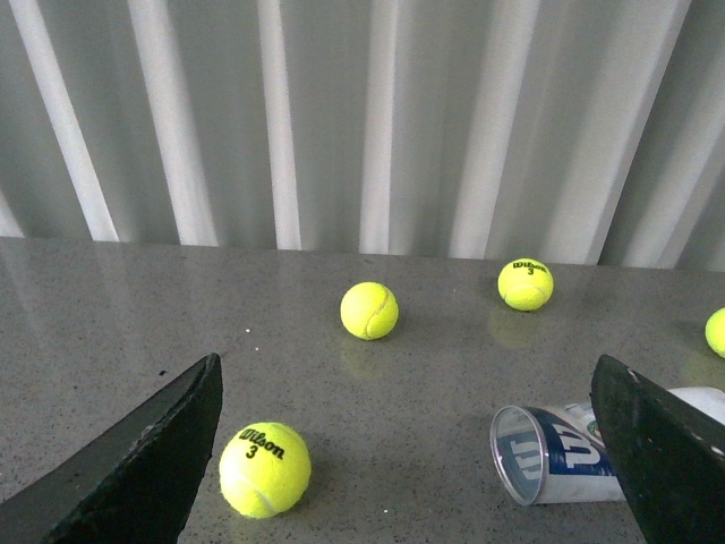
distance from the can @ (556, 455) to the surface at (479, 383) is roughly 0.166 m
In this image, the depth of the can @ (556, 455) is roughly 0.317 m.
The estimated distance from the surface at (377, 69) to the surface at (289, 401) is 0.420 m.
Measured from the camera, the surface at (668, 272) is 0.725 m away.
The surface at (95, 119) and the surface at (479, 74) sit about 0.525 m from each other.
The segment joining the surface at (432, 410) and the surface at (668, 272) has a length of 0.530 m.
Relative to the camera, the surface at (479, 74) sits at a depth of 0.587 m.
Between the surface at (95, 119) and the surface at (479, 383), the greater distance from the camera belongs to the surface at (95, 119).
